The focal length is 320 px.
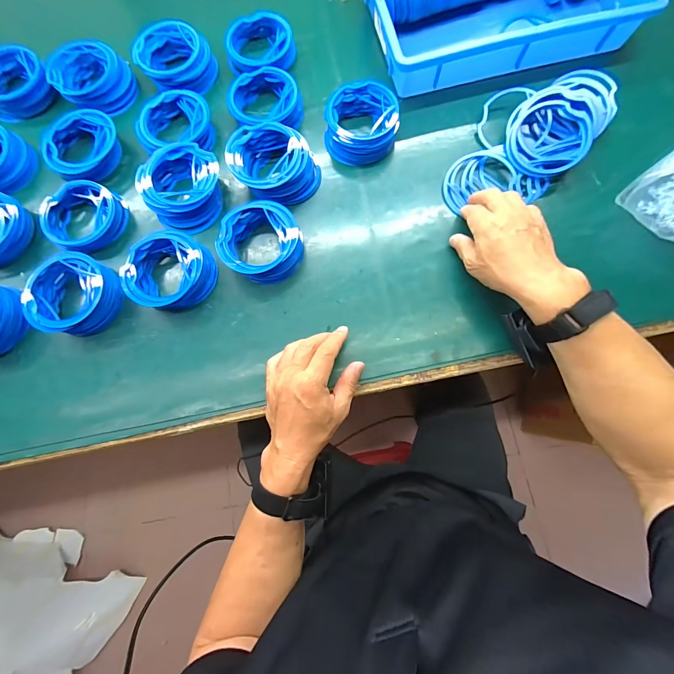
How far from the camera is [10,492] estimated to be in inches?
42.56

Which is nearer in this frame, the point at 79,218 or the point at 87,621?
the point at 79,218

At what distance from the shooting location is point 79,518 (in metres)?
1.103

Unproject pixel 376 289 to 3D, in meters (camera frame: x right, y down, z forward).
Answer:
(0.052, -0.062, 0.413)

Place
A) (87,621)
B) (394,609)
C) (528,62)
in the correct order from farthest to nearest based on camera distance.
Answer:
(87,621) > (528,62) > (394,609)

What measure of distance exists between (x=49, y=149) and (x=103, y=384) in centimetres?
33.9

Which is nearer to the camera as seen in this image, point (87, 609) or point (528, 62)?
point (528, 62)

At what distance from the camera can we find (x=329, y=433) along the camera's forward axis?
0.343 meters

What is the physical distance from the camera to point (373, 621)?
9.00 inches

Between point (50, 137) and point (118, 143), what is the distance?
0.081 metres

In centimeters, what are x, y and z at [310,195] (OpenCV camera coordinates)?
(-3.7, -20.0, 44.8)

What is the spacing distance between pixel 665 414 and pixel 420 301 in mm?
247

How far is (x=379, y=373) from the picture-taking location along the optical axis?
391 mm

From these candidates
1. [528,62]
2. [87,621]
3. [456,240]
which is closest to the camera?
[456,240]

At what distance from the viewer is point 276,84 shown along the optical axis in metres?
0.473

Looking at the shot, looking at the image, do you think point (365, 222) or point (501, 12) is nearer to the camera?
point (365, 222)

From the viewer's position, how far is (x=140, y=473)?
120.3cm

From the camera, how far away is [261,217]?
42.5 centimetres

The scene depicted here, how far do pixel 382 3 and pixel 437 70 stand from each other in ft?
0.379

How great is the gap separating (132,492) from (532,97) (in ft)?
5.113

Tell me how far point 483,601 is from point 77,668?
1367 millimetres

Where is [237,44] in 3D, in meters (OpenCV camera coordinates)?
(-0.156, -0.459, 0.500)

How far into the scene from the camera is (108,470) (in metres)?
1.160
